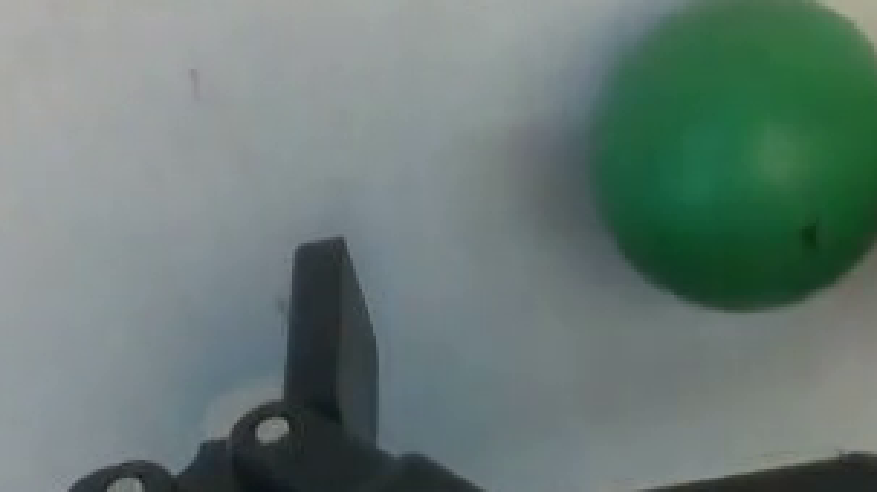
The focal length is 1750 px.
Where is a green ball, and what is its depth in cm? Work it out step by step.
Location: (751, 149)
Endpoints: (660, 19), (834, 279)
Apparent size = √((834 - 660)² + (279 - 19)²) = 313 px
True size ≈ 4.2 cm
Distance from the camera = focal length · true size / apparent size = 1750 · 4.2 / 313 = 23.5 cm
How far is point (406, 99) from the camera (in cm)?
26.6
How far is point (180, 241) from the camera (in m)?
0.282
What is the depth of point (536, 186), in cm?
27.6
